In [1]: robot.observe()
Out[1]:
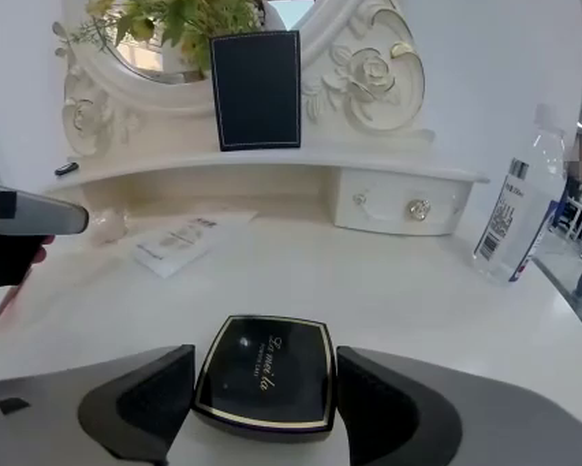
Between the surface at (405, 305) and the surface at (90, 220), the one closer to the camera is the surface at (405, 305).
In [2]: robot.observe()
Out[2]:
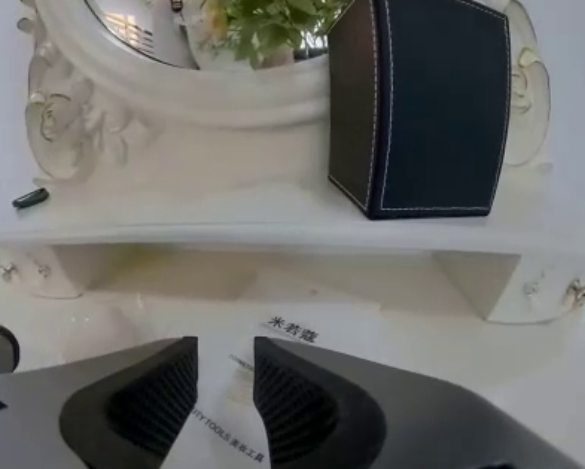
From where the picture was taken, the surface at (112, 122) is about 18 cm away.
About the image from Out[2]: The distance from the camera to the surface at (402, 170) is 11 cm.
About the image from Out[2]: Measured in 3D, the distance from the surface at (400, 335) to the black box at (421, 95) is 16 cm.
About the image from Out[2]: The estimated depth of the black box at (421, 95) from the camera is 9 cm.
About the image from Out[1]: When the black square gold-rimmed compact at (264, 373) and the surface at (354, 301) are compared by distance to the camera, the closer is the black square gold-rimmed compact at (264, 373).
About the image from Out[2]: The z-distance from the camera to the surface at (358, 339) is 16 cm.
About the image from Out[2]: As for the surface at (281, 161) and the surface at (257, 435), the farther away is the surface at (281, 161).
